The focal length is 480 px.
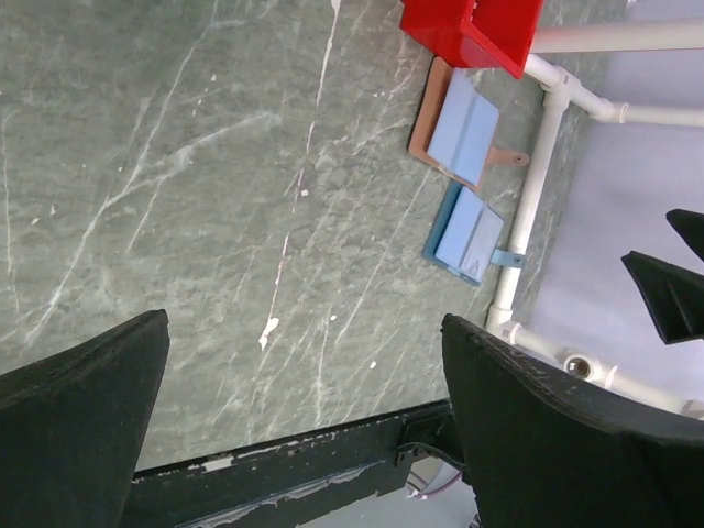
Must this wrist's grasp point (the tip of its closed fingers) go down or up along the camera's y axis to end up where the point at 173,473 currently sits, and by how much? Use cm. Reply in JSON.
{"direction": "down", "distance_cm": 16.7}

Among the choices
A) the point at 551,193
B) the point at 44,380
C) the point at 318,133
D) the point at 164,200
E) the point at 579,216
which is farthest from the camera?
the point at 579,216

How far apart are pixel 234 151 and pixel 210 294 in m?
0.118

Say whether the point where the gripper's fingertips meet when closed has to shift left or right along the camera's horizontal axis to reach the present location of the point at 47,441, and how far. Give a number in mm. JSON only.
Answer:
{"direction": "left", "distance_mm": 39}

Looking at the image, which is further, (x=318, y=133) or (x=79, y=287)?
(x=318, y=133)

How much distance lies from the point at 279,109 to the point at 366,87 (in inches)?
4.07

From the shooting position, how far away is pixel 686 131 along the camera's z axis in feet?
2.592

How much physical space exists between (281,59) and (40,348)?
278mm

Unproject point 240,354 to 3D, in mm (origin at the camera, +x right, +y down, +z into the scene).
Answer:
(-102, 83, 427)

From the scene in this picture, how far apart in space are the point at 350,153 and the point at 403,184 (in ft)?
0.296

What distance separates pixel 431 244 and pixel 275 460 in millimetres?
305

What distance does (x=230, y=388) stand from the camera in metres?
0.430

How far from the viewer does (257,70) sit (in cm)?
36.5

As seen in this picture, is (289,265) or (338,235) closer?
(289,265)

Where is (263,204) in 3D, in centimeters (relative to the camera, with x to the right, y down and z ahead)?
(-7.6, -5.1, 40.2)

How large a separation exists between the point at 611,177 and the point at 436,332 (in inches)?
18.31

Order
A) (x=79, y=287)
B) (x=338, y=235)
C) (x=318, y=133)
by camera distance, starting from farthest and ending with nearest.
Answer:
(x=338, y=235) > (x=318, y=133) > (x=79, y=287)

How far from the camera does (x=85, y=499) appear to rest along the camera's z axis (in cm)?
9.5

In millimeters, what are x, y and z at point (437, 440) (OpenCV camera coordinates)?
(124, 257, 697)

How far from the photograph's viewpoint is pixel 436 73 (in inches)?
19.87

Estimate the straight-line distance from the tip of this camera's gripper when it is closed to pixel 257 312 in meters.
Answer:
0.291

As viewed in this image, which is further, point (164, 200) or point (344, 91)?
point (344, 91)

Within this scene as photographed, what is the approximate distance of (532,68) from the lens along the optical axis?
1.976 feet

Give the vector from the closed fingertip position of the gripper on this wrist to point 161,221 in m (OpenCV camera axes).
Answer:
(-0.125, -0.050, 0.194)

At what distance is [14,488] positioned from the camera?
7.2cm

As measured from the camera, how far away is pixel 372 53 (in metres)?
0.443

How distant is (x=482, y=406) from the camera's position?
4.40 inches
